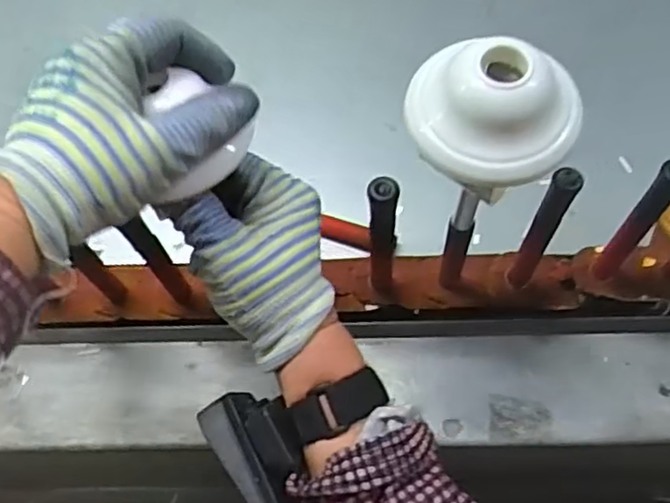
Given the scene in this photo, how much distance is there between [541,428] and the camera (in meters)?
0.485

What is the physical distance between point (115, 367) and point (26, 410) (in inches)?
2.79

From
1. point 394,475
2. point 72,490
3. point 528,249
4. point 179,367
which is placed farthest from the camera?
point 72,490

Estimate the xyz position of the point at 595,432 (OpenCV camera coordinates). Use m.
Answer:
(0.186, 0.129, 0.481)

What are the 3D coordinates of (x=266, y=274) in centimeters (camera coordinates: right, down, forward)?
(-3.4, 1.2, 33.4)

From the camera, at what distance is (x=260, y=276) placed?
0.333m

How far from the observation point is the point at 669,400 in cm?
48.8

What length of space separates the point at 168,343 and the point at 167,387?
0.035 metres

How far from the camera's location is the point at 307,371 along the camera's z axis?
13.74 inches

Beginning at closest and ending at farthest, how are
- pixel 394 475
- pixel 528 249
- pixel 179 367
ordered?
pixel 394 475, pixel 528 249, pixel 179 367

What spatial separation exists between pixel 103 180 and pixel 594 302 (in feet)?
1.328

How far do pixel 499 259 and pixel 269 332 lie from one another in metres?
0.244

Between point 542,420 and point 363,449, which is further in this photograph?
point 542,420

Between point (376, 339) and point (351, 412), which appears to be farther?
point (376, 339)

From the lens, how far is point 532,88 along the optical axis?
307mm

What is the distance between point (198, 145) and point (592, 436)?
0.356 metres

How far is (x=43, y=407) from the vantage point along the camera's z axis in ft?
1.673

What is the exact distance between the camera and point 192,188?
0.314 m

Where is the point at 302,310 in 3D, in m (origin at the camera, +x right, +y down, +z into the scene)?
(-0.017, 0.031, 0.348)

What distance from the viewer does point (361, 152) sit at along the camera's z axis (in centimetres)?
82.2

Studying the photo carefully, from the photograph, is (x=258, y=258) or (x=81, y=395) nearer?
(x=258, y=258)

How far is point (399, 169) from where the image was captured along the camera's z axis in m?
0.799

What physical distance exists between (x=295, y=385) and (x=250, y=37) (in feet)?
2.091
